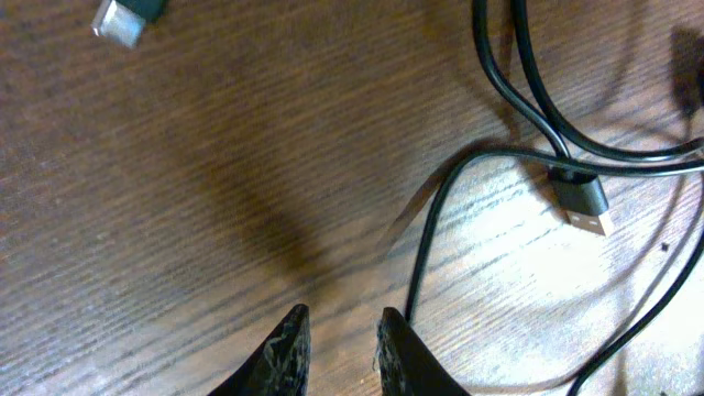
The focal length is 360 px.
What distance separates the small plug located at <578, 187> from the camera? Round it.
=> 12 cm
How about the small plug located at <578, 187>, does it exceed 3 cm across?
=> nope
